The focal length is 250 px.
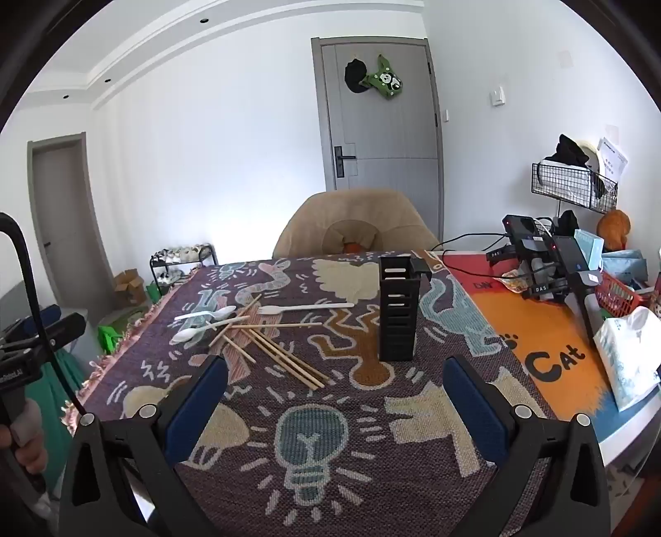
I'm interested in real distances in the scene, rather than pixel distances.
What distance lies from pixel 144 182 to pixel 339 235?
2.13 m

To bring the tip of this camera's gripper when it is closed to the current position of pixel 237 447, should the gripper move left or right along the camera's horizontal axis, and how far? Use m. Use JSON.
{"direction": "left", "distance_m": 0.106}

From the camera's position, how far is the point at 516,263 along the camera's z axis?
553 millimetres

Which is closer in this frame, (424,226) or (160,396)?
(160,396)

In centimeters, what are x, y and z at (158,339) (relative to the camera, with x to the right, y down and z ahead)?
(-34.3, 10.8, 40.4)

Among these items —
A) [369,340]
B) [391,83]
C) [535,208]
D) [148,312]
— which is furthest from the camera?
[391,83]

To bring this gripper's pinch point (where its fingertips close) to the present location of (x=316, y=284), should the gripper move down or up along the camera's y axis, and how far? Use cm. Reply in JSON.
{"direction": "up", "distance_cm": 3.6}

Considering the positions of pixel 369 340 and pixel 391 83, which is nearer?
pixel 369 340

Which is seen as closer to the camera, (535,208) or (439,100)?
(535,208)

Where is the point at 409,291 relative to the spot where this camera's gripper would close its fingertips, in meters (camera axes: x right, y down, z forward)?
(0.084, -0.029, 0.150)

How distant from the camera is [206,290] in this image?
0.58 meters

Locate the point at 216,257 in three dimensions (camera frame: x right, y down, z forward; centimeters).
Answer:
(-103.3, -23.2, 206.0)

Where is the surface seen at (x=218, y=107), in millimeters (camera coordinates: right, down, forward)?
(-900, -1375, 1475)

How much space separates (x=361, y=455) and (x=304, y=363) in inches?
6.17

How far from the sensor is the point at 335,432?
0.781 ft

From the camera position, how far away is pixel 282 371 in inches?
12.93

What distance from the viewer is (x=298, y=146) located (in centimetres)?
164.1

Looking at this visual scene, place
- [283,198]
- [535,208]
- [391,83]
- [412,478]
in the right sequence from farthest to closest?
[283,198], [391,83], [535,208], [412,478]

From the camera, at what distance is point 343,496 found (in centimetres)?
16.7

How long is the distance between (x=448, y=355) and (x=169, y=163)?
7.770 ft

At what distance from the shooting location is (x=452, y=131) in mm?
1323

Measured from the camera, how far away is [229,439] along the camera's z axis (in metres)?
0.23

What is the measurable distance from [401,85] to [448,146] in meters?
0.57

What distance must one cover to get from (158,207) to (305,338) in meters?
2.28

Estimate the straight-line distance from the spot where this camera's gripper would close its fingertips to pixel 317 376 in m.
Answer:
0.21

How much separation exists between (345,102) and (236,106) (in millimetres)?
829

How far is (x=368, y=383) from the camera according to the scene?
0.973 ft
